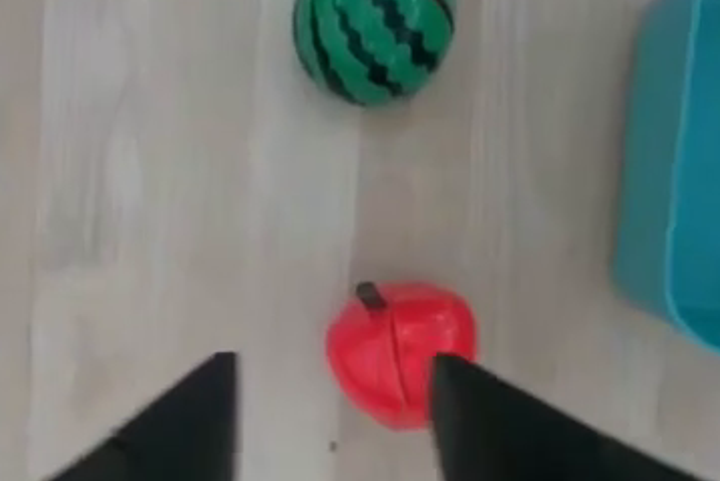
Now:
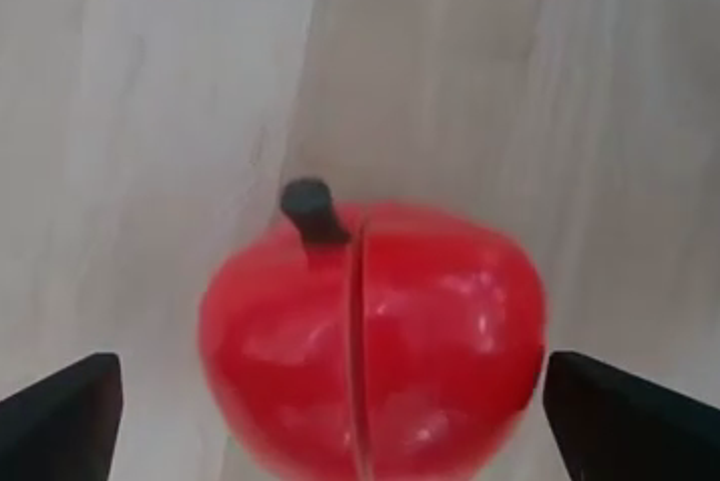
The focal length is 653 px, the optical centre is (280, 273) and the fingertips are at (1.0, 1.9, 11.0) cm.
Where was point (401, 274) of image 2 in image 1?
[411, 317]
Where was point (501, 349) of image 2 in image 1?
[456, 345]
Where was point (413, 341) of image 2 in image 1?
[418, 346]
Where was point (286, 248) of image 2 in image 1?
[359, 311]
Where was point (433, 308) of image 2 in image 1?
[424, 331]
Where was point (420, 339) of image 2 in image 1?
[421, 345]
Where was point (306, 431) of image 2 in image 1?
[379, 390]
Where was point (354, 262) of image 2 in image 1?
[390, 314]
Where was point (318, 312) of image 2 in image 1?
[377, 338]
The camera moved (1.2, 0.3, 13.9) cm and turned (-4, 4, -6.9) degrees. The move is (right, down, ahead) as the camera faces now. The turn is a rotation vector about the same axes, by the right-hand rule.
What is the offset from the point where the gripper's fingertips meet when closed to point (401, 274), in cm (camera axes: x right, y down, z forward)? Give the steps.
Match in image 1: (411, 317)
Lens distortion: too large to triangulate
Depth ≈ 10.0 cm
Right of the camera = (x − centre x) × depth ÷ focal length = (401 − 280) × 10.0 ÷ 653 = 1.9 cm
Down from the camera = (y − centre y) × depth ÷ focal length = (274 − 273) × 10.0 ÷ 653 = 0.0 cm
Offset = (right, down, depth) − fingertips = (1.9, 0.0, 10.0) − (1.0, 1.9, 11.0) = (0.9, -1.9, -1.0) cm
Between the fingers? no
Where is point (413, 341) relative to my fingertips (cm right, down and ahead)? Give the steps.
Match in image 1: (418, 346)
Lens distortion: too large to triangulate
Depth ≈ 9.7 cm
Right of the camera = (x − centre x) × depth ÷ focal length = (413 − 280) × 9.7 ÷ 653 = 2.0 cm
Down from the camera = (y − centre y) × depth ÷ focal length = (341 − 273) × 9.7 ÷ 653 = 1.0 cm
Offset = (right, down, depth) − fingertips = (2.0, 1.0, 9.7) − (1.0, 1.9, 11.0) = (1.0, -0.9, -1.3) cm
Between the fingers? maybe
